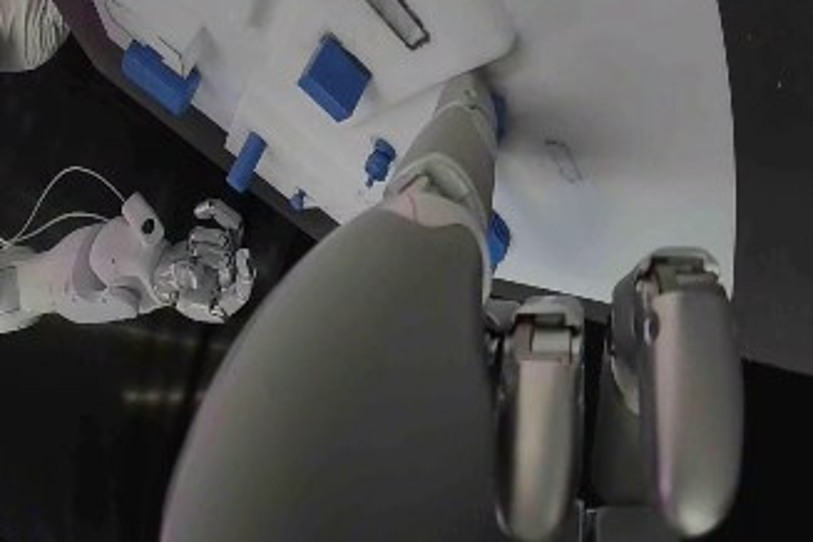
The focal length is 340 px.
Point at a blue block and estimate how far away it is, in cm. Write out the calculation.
Pixel: (334, 78)
Edge pixels: (312, 57), (356, 101)
Span in pixels = √((356 − 312)² + (101 − 57)²) = 62 px
True span ≈ 2.2 cm
Distance from the camera = focal length × true span ÷ span in pixels = 340 × 2.2 ÷ 62 = 12.1 cm
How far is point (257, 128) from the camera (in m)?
0.232
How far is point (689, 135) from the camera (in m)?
0.081
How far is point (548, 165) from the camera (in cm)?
13.2
